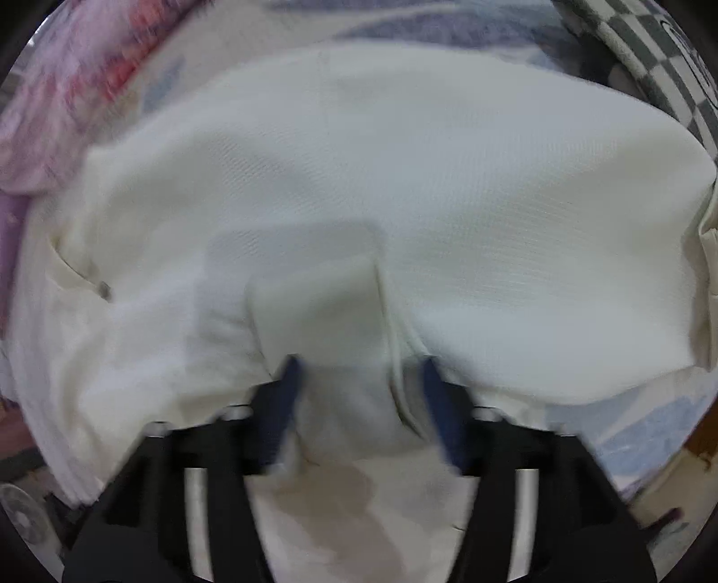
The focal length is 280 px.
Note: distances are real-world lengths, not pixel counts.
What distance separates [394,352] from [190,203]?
0.143m

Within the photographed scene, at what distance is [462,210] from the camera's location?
0.419ft

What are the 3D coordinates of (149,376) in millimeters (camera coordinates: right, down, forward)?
(-145, 59, 145)

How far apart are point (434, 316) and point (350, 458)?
0.088m

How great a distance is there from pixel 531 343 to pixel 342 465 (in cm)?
12.3

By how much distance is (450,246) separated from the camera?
132mm

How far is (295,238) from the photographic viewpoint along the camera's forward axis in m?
0.139

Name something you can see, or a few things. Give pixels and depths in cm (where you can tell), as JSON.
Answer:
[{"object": "checkered cloth", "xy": [664, 54]}, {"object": "jacket", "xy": [404, 189], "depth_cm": 12.9}, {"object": "ribbed sleeve cuff", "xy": [314, 305], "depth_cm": 13.8}]

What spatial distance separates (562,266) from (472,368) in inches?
3.02

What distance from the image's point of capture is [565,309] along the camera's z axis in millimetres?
123

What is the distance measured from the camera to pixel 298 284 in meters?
0.139

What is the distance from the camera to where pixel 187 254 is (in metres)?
0.138

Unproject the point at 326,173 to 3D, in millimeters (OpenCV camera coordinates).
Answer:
(-17, -62, 134)

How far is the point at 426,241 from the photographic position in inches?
5.20

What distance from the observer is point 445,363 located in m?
0.134
